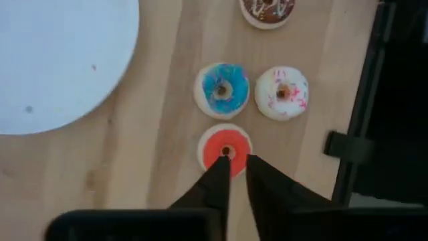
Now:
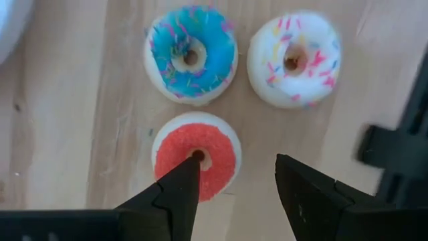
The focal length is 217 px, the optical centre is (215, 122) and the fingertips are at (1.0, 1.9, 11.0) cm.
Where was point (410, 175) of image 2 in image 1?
[357, 162]
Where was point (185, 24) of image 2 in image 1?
[221, 72]
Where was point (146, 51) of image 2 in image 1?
[198, 87]
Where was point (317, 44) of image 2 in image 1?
[295, 83]
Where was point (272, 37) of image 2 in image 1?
[269, 80]
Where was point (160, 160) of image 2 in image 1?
[205, 153]
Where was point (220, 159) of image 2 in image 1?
[241, 151]
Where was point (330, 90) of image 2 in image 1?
[304, 109]
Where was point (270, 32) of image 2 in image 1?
[268, 77]
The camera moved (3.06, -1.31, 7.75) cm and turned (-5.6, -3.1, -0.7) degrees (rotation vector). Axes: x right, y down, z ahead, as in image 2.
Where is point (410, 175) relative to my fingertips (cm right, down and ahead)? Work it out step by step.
Same point in image 1: (357, 162)
Lens distortion: small
With the camera's turn undone = (357, 162) rotated by (5.6, 3.1, 0.7) degrees = (372, 143)
Disparity in x = 372 - 410 = -38 px
Pixels from centre = 372 - 215 = 157 px
Depth = (focal length × move right - pixels from centre × move ahead) / disparity = (217 × 3.06 - 157 × 7.75) / (-38) = (664.02 - 1216.75) / (-38) = -552.73 / (-38) = 14.5 cm
Right of the camera ≈ 13.2 cm
Down from the camera ≈ 3.6 cm
From the fingertips = (right, down, depth) - fingertips = (13.2, 3.6, 14.5) - (1.0, 1.9, 11.0) = (12.2, 1.7, 3.5) cm
Between the fingers? no
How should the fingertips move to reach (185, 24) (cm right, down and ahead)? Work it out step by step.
Same point in image 1: (221, 72)
Lens distortion: small
With the camera's turn undone = (221, 72) rotated by (5.6, 3.1, 0.7) degrees = (234, 49)
Disparity in x = 234 - 185 = 49 px
Pixels from centre = 234 - 215 = 19 px
Depth = (focal length × move right - pixels from centre × move ahead) / disparity = (217 × 3.06 - 19 × 7.75) / 49 = (664.02 - 147.25) / 49 = 516.77 / 49 = 10.5 cm
Right of the camera = (x - centre x) × depth / focal length = (185 - 215) × 10.5 / 217 = -1.5 cm
Down from the camera = (y - centre y) × depth / focal length = (24 - 122) × 10.5 / 217 = -4.7 cm
From the fingertips = (right, down, depth) - fingertips = (-1.5, -4.7, 10.5) - (1.0, 1.9, 11.0) = (-2.5, -6.6, -0.5) cm
Between the fingers? no
